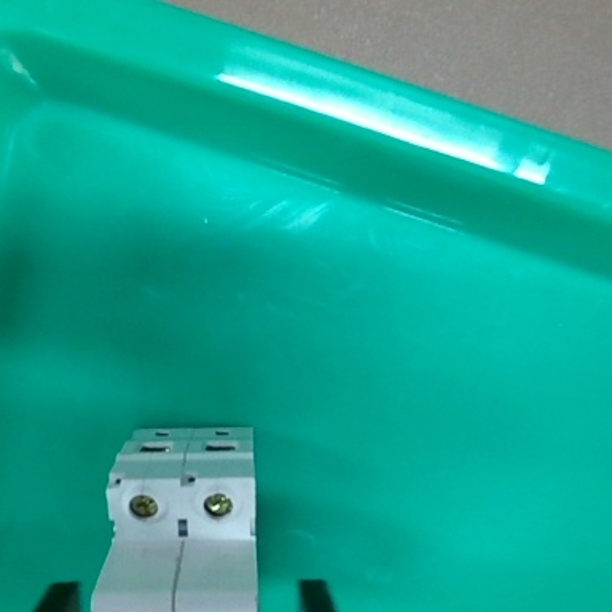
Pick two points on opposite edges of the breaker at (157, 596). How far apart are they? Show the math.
True size ≈ 3.6 cm
Edges: (93, 598), (257, 595)
Size in the image = √((257 - 93)² + (598 - 595)²) = 164 px
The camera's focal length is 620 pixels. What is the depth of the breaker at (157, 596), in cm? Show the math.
Distance from the camera = focal length · true size / size in the image = 620 · 3.6 / 164 = 13.6 cm
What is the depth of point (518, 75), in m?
0.160
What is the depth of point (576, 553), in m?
0.196
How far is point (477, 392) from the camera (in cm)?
18.2
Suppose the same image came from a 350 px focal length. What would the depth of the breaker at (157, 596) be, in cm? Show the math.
Distance from the camera = focal length · true size / size in the image = 350 · 3.6 / 164 = 7.7 cm
